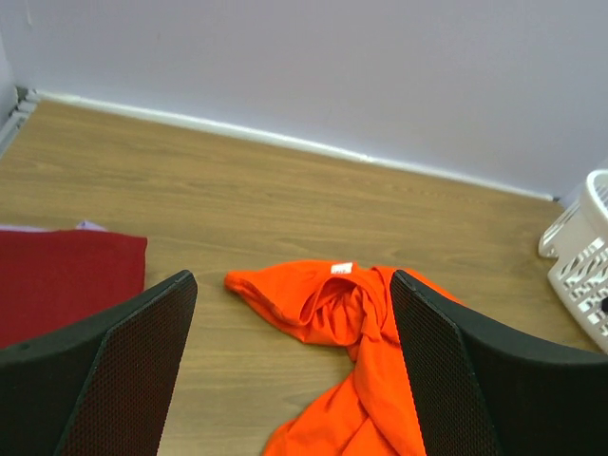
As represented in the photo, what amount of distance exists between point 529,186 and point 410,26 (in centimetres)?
53.6

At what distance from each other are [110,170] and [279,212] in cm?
24.6

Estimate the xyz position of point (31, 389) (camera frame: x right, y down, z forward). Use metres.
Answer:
(-0.046, 0.026, 0.062)

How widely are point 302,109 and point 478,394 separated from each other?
66.4 cm

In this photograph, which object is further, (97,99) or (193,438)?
(97,99)

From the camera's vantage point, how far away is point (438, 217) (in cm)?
69.8

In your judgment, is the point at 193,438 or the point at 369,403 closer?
the point at 193,438

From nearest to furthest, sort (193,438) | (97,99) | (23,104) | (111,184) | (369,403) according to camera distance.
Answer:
(193,438)
(369,403)
(111,184)
(23,104)
(97,99)

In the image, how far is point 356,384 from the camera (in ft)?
1.310

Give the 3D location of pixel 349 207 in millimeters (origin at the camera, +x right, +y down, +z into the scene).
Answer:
(72, -42, 630)

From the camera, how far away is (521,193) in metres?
0.876

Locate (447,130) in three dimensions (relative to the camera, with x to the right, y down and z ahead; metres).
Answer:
(0.289, -0.208, 0.757)

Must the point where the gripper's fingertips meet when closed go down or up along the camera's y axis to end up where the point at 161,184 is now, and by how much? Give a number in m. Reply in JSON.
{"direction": "up", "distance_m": 0.087}

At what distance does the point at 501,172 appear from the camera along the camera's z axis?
862 millimetres

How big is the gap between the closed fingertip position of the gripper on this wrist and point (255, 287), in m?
0.280

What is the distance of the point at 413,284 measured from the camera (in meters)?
0.124

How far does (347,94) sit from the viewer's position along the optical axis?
0.672 m

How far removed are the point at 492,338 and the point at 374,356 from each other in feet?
1.135

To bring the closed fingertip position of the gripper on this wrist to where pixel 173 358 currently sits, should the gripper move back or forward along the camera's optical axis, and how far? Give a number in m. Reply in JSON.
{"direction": "back", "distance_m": 0.025}

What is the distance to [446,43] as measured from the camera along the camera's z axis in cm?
62.5

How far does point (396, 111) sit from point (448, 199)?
0.206m

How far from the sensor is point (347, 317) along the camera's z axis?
0.433 m

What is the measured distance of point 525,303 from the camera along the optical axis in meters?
0.610

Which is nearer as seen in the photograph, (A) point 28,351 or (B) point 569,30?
(A) point 28,351

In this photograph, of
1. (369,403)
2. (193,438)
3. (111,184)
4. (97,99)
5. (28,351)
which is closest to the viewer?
(28,351)

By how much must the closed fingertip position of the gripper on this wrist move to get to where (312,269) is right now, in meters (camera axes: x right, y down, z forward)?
(0.014, 0.030, 0.343)

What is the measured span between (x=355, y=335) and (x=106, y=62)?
0.562 metres
